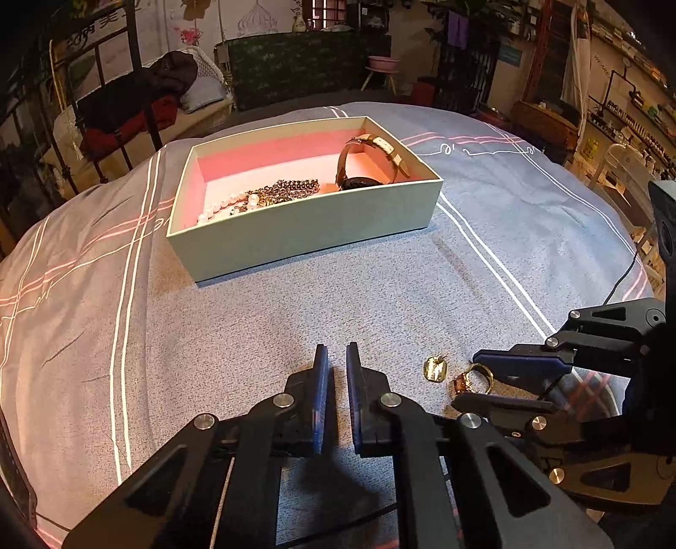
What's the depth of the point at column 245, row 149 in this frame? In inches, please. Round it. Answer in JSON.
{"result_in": 9}
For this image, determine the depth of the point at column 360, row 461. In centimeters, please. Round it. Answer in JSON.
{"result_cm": 11}
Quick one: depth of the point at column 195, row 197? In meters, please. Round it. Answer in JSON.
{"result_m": 0.21}
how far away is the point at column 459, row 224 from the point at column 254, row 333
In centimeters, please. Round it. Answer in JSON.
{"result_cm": 19}
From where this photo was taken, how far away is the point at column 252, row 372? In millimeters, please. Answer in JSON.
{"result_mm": 136}
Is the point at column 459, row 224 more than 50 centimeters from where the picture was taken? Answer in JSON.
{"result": false}
